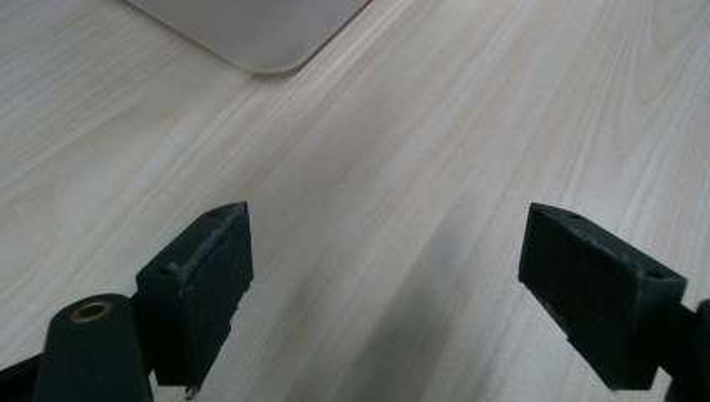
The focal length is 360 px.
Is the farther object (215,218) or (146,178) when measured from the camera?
(146,178)

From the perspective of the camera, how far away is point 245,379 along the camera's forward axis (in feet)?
0.378

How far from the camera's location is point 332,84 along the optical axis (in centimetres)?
16.9

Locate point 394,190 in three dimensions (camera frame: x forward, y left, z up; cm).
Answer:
(14.7, -1.6, 0.5)

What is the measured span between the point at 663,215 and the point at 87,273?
0.224 meters

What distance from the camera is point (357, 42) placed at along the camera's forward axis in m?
0.181

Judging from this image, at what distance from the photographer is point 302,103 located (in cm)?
16.3

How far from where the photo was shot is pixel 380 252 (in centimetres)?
13.6

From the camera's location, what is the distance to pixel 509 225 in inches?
5.67

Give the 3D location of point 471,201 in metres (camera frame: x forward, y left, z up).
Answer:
(0.147, -0.047, 0.000)

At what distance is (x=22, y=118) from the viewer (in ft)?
0.496

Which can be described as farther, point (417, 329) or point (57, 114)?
point (57, 114)

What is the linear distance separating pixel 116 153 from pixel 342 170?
0.092 m

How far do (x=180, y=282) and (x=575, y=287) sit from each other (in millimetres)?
71

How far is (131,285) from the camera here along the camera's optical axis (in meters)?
0.125

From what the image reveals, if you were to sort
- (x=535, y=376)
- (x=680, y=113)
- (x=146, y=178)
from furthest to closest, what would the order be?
(x=680, y=113) → (x=146, y=178) → (x=535, y=376)

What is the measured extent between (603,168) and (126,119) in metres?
0.207

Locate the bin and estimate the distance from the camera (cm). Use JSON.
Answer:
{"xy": [252, 32], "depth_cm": 16.5}
